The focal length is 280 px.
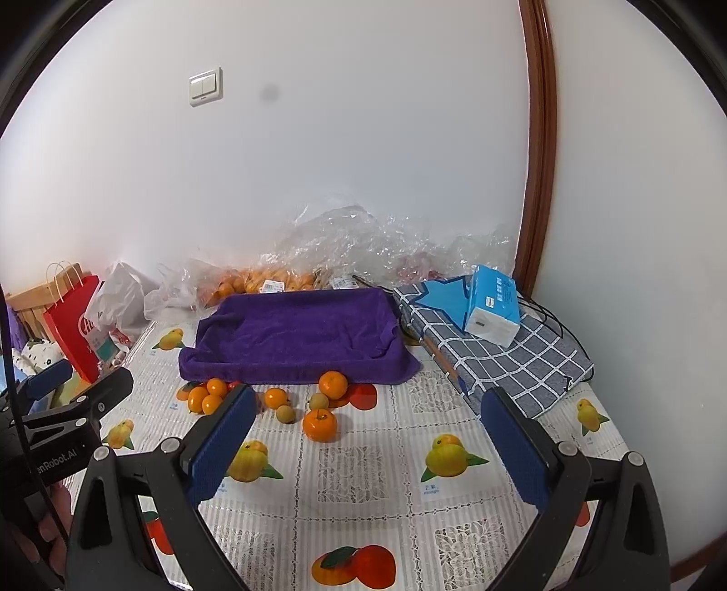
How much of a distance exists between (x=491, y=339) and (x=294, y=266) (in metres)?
0.45

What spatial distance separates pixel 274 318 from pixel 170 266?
0.43 m

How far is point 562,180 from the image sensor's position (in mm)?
494

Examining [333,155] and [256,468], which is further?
[333,155]

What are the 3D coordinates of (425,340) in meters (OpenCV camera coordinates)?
(0.093, 0.051, 0.446)

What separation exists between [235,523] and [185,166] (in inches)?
28.82

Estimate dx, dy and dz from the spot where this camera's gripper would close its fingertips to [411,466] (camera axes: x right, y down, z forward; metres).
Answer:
(0.050, 0.148, 0.160)

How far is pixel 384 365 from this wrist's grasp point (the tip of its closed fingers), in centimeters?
26.8

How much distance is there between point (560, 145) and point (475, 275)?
16.20 inches

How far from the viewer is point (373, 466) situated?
0.955 ft

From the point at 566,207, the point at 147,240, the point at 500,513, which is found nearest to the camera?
the point at 500,513

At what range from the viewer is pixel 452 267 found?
0.63 m

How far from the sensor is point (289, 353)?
0.45 metres

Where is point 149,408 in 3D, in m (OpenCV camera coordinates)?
(-0.357, 0.162, 0.331)

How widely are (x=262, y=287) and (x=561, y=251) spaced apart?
714mm

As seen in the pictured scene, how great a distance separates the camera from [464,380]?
1.184 feet

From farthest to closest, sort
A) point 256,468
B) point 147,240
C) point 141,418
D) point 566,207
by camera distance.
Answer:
point 147,240
point 566,207
point 141,418
point 256,468

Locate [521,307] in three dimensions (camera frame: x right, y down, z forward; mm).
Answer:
(324, -4, 530)

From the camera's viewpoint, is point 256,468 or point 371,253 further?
point 371,253

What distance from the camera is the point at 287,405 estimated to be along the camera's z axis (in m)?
0.36

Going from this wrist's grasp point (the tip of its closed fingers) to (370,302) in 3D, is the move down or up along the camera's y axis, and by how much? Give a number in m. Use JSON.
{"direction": "up", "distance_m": 0.049}

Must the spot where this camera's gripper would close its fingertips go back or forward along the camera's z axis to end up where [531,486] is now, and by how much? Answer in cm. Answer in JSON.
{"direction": "back", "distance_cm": 6.6}

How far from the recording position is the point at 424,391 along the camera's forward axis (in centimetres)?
38.6

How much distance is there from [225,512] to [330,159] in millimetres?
660

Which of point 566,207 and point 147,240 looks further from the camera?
point 147,240

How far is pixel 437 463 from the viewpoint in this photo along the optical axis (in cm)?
29.0

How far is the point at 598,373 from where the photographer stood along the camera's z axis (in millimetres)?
450
